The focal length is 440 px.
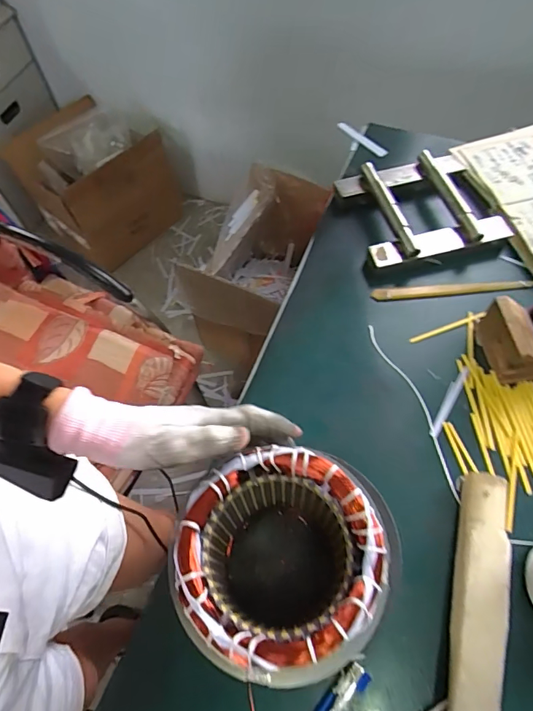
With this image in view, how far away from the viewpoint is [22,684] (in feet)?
1.266

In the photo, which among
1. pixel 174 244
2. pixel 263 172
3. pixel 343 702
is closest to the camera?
pixel 343 702

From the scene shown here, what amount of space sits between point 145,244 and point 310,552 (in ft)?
4.633

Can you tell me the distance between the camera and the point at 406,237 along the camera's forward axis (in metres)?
0.593

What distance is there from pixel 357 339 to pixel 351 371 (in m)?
0.047

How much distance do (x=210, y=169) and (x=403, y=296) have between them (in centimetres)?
120.4

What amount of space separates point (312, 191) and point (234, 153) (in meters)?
0.537

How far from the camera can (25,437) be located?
30.4 centimetres

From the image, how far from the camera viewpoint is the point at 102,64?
4.228 feet

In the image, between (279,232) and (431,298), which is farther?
(279,232)

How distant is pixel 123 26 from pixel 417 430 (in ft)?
4.191

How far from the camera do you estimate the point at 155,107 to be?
1410mm

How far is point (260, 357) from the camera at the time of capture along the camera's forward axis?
0.577 meters

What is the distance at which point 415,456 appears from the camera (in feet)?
1.586

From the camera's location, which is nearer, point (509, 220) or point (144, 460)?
point (144, 460)

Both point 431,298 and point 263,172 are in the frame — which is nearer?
point 431,298

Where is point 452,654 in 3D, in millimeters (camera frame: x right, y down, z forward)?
(159, 255, 376)

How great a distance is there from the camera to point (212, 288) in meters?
1.024

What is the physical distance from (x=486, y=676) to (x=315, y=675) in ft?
0.461

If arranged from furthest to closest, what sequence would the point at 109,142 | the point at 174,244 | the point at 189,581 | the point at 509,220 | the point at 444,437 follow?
the point at 174,244 > the point at 109,142 > the point at 509,220 > the point at 444,437 > the point at 189,581

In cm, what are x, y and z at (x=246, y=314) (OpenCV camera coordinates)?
(-4.7, -9.7, 103.0)

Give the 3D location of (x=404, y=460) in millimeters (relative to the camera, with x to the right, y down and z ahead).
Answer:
(151, 114, 482)

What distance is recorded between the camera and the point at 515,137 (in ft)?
2.304
